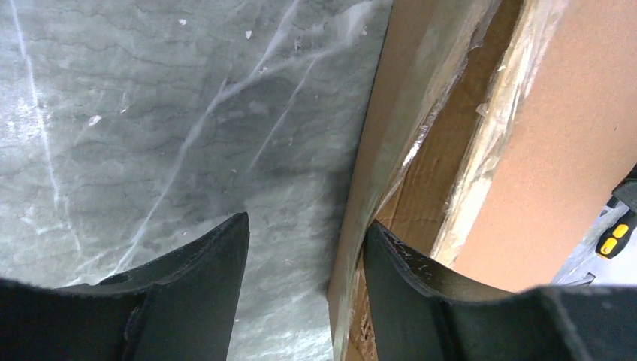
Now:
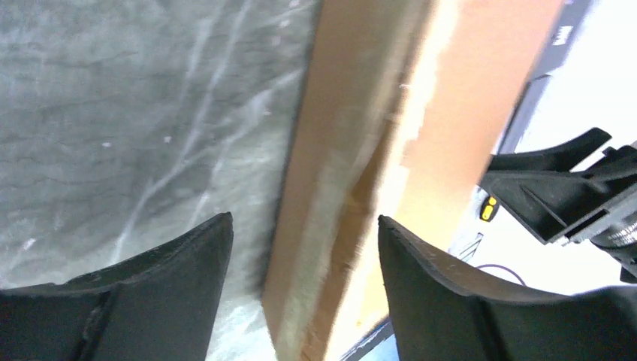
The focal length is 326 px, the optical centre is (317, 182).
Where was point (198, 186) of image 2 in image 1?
[274, 105]
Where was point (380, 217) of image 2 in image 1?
moved
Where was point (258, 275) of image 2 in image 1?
[324, 239]
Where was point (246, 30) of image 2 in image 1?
out of view
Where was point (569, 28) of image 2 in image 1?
out of view
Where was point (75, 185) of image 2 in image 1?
[146, 63]
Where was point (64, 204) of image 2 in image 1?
[132, 83]
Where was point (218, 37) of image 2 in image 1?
out of view
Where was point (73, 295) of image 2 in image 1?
on the gripper
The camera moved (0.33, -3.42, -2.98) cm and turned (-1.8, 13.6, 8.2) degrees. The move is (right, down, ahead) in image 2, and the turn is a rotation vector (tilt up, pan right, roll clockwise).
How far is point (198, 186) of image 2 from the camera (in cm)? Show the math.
Match in image 1: (274, 105)
Lens distortion: small
Corrected for the turn = (274, 105) rotated by (1.8, -13.6, -8.2) degrees = (178, 102)
Disparity in y = 102 - 186 = -84 px
Pixels from centre = 102 - 182 = -80 px
Depth = (focal length · move down - pixels from centre · move ahead) / disparity = (326 · (-3.42) - (-80) · (-2.98)) / (-84) = (-1114.92 - 238.4) / (-84) = -1353.32 / (-84) = 16.1 cm
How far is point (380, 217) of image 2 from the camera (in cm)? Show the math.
Match in image 1: it moved, so can't triangulate
Depth ≈ 14.8 cm
